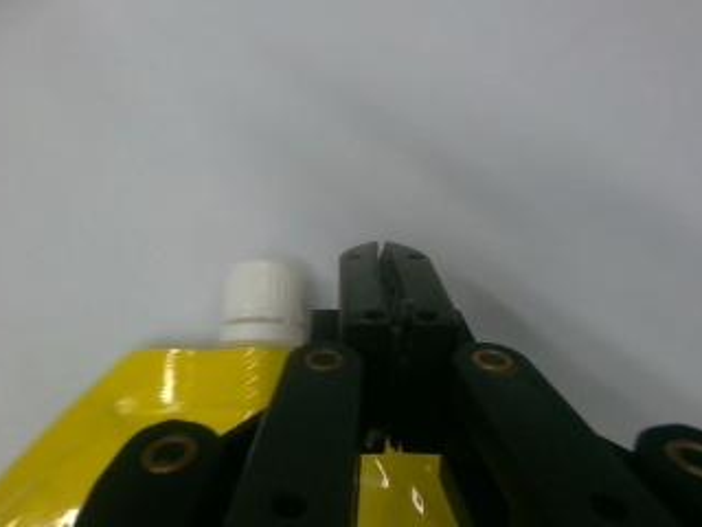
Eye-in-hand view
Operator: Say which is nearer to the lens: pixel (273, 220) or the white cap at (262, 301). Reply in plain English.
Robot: Going with the white cap at (262, 301).
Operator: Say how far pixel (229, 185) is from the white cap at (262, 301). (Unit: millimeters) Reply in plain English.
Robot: About 54 mm apart.
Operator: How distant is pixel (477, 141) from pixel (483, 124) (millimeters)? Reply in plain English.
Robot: They're about 7 mm apart.
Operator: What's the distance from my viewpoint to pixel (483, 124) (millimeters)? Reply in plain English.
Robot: Around 150 mm.
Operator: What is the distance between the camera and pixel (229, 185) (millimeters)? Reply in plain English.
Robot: Looks like 148 mm.
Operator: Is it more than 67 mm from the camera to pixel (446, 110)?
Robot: Yes
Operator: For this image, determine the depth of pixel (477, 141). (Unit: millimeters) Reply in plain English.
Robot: That's 148 mm.
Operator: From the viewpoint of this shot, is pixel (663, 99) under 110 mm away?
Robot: No
